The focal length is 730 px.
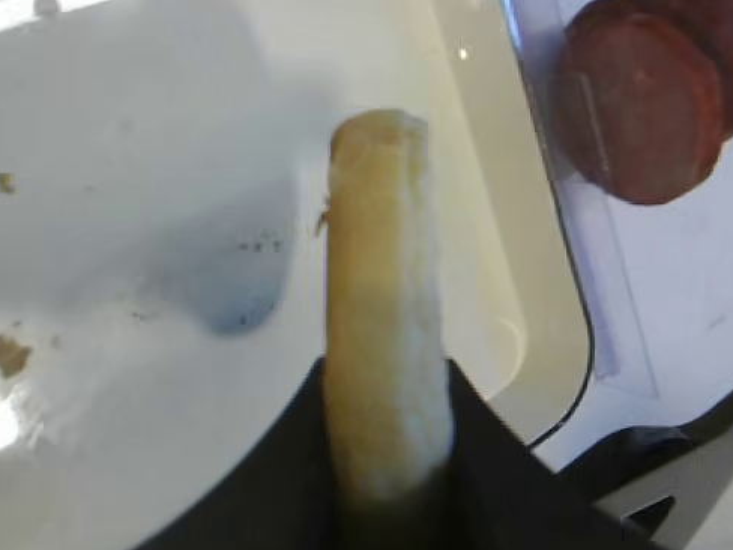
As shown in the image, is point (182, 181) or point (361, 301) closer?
point (361, 301)

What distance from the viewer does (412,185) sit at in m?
0.093

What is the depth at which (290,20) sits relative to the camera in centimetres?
21.9

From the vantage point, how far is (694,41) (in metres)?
0.210

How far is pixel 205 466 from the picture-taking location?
0.224m

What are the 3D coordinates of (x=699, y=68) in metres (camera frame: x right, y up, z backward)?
(0.094, 0.058, -0.205)

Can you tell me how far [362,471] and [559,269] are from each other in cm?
18.3

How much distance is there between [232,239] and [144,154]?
35 mm

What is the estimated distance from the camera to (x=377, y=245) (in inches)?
3.53

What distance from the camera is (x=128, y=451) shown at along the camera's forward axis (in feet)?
0.699

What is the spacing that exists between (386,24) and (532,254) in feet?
0.309

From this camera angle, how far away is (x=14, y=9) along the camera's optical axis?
18.5 centimetres

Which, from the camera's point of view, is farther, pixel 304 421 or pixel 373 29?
pixel 373 29

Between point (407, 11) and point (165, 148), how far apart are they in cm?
9.2

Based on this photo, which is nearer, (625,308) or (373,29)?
(373,29)

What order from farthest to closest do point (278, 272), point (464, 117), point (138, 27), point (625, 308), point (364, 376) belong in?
1. point (625, 308)
2. point (464, 117)
3. point (278, 272)
4. point (138, 27)
5. point (364, 376)

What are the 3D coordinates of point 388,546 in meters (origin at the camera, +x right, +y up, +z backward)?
(0.003, -0.032, -0.088)

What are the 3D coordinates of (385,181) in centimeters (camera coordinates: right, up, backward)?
(0.2, 1.2, -9.2)

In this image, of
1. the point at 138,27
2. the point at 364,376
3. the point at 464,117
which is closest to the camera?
the point at 364,376

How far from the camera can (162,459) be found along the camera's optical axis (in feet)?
0.716

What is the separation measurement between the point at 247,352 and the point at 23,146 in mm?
84

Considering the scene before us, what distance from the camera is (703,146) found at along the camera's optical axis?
8.35 inches

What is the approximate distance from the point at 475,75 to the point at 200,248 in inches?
4.22
